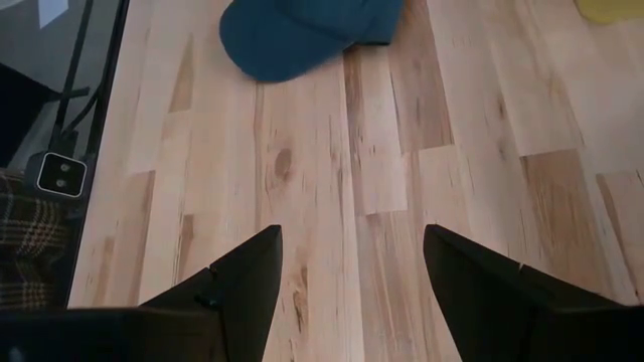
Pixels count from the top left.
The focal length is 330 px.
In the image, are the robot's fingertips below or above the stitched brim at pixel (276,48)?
Below.
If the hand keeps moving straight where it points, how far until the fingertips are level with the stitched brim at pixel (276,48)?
27.6 cm.
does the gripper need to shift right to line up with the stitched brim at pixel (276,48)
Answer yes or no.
No
